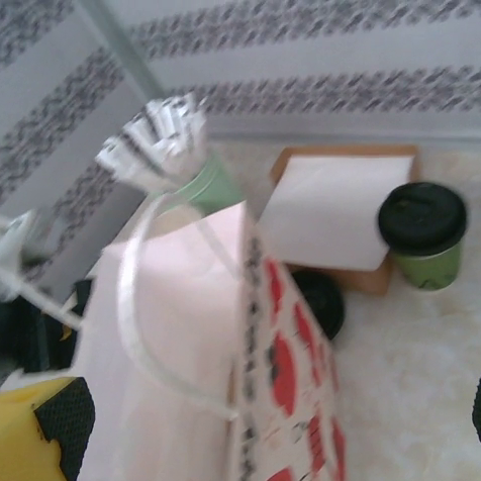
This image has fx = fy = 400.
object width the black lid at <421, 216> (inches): 3.2
